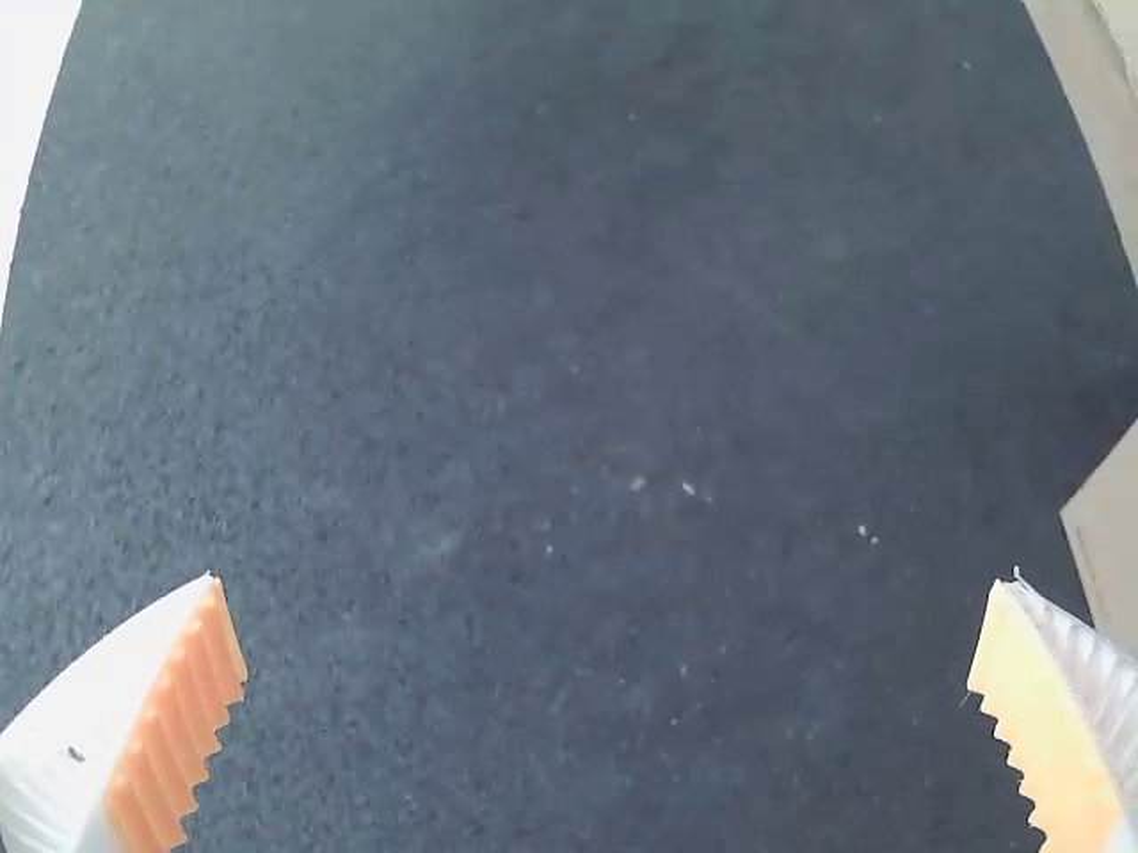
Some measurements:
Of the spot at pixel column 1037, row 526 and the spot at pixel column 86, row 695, the spot at pixel column 86, row 695 is higher.
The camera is 30.5 centimeters above the floor.
